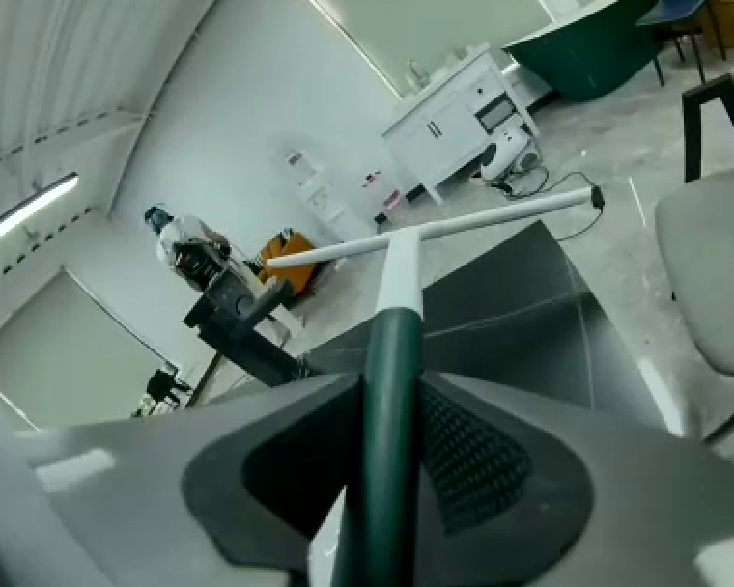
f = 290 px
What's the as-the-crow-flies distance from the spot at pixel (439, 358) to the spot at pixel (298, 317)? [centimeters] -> 287.3 cm
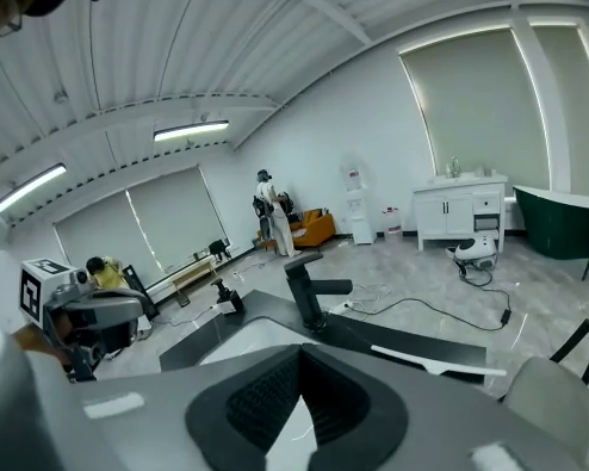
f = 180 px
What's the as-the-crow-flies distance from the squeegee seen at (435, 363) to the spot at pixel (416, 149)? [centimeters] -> 268.9 cm
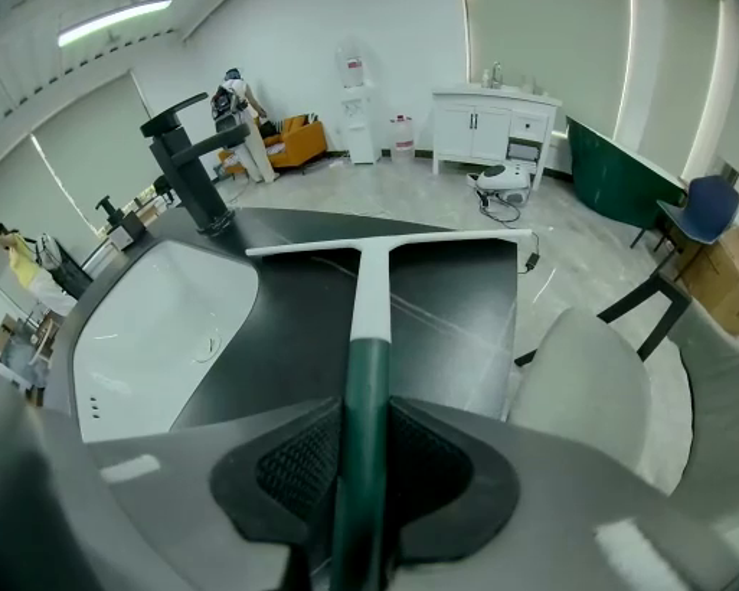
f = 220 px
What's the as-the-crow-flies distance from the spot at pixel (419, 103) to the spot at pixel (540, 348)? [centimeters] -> 258.1 cm
